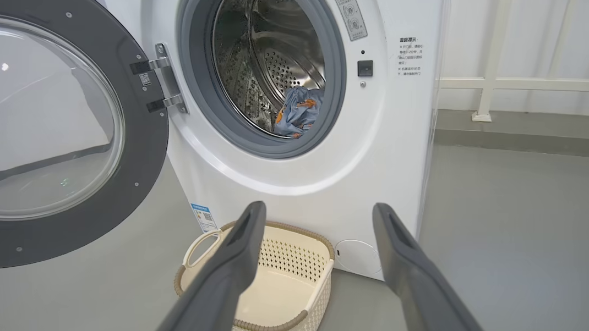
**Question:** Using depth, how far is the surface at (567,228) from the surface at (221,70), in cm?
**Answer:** 90.5 centimetres

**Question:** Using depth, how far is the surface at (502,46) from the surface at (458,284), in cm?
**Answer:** 90.3 centimetres

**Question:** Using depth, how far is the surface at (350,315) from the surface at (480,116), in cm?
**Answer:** 97.7 centimetres

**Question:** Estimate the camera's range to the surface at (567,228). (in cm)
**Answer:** 61.5 centimetres

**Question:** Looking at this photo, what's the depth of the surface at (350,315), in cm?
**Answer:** 51.9 centimetres

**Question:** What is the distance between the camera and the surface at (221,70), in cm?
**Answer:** 59.0 centimetres

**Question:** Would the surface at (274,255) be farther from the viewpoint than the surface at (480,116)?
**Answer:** no

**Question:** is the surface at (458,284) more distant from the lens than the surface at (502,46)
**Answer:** no

